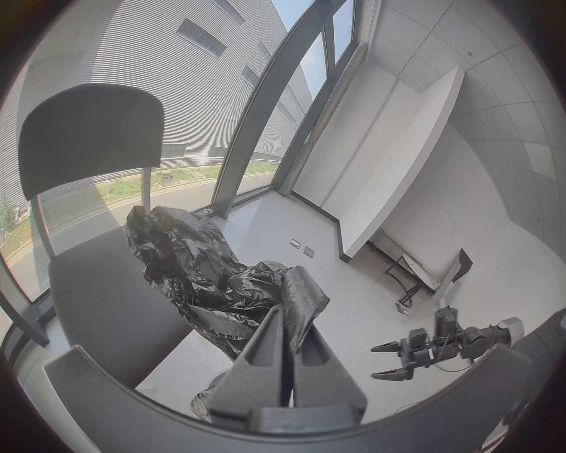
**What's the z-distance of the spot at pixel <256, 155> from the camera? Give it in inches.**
approx. 59.2 in

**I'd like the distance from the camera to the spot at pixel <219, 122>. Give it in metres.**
approx. 0.808 m

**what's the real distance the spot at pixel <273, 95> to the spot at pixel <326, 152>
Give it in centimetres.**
approx. 182.2 cm

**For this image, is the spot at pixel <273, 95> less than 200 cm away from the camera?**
yes

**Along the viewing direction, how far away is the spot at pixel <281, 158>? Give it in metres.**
approx. 2.280 m

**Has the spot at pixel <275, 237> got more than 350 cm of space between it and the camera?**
no

